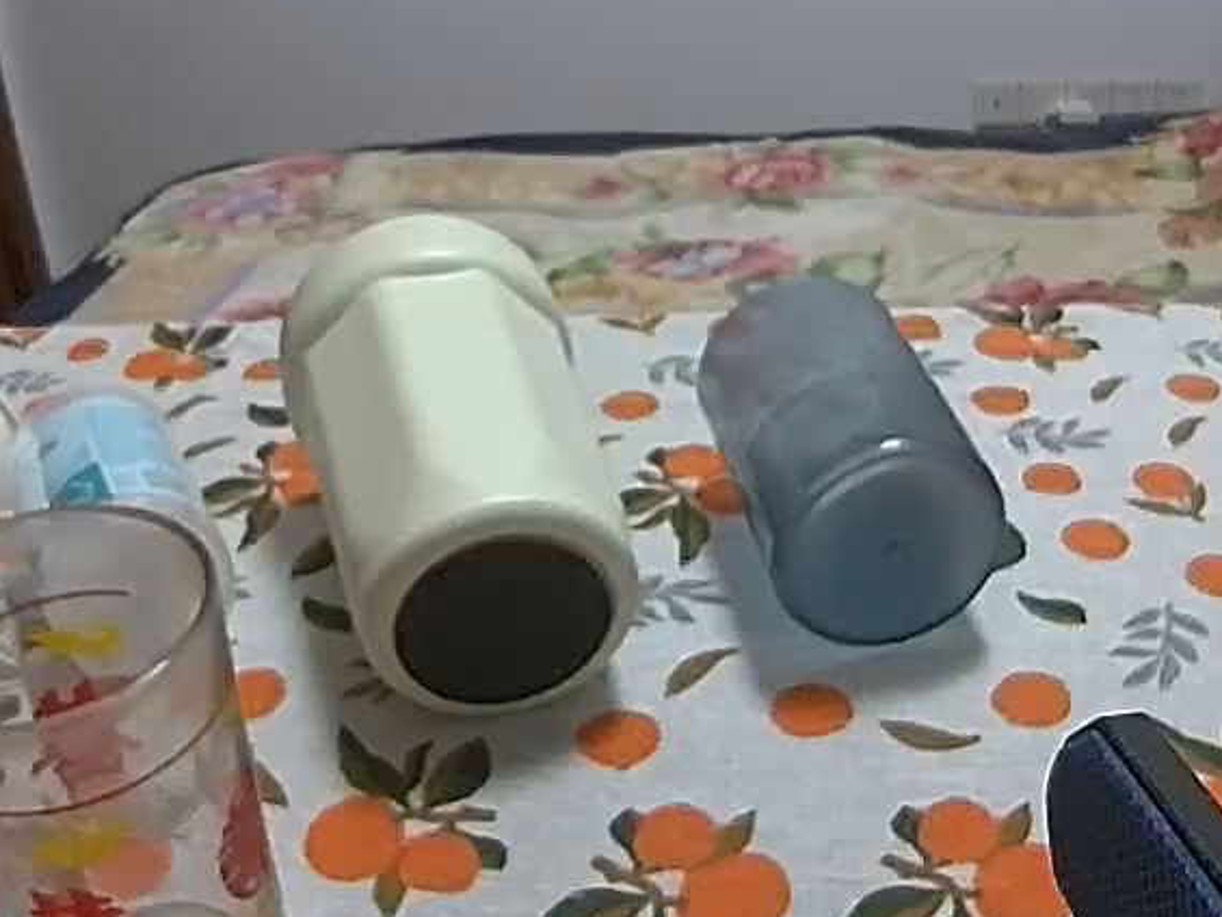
If this photo were mirrored side-to-side, on which side of centre would the blue-grey tumbler be: right or left?
Answer: left
Is it wrong to say the light-blue printed cup isn't to the left of the cream flask?
Answer: yes
If you stuck a marker halfway between the blue-grey tumbler and the cream flask, which side of the marker would the blue-grey tumbler be on, right or left?
Answer: right
Which direction of camera yaw, right or left, would take the light-blue printed cup farther from the middle of the image?
Answer: right
